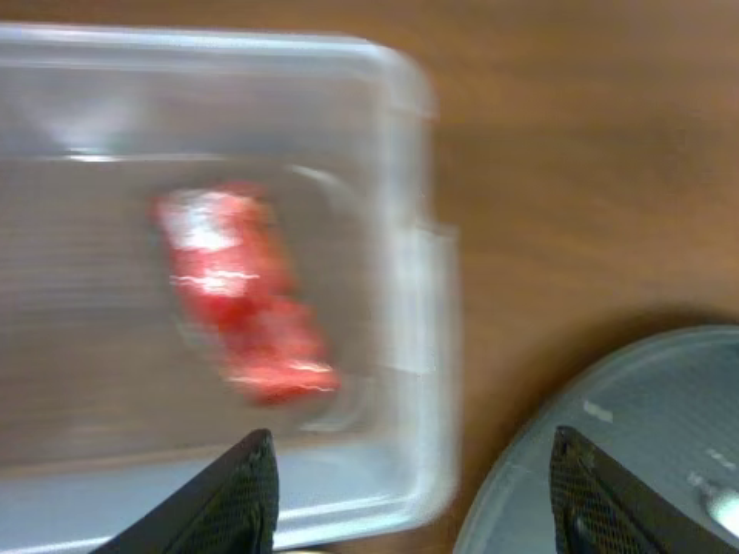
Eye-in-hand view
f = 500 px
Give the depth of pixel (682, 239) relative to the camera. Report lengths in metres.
~0.308 metres
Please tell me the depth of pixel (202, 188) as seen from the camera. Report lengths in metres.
~0.285 metres
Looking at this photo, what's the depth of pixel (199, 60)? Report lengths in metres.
~0.199 metres
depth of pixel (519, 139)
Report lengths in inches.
~12.1 inches
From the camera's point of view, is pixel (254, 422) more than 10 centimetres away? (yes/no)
Yes
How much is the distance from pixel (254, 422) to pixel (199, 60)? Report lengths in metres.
~0.177 metres
